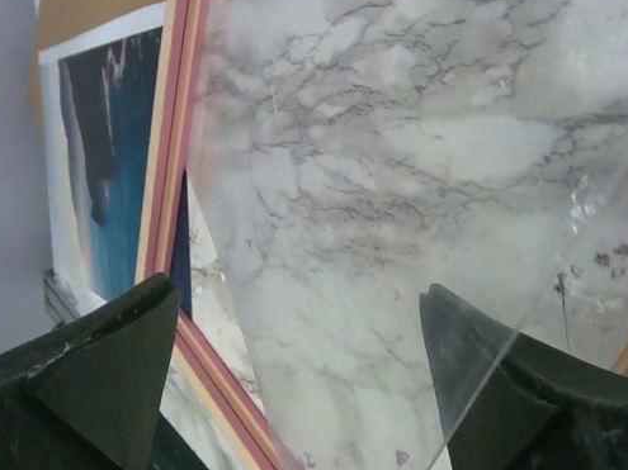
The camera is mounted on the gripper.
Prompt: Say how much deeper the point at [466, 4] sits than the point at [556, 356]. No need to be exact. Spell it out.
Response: Ninety-five millimetres.

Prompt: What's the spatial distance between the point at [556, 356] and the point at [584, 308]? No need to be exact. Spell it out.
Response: Ninety-one millimetres.

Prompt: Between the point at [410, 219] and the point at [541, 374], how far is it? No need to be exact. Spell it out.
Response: One hundred forty-two millimetres.

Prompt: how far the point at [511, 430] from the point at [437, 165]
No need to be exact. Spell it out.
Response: One hundred thirty-nine millimetres.

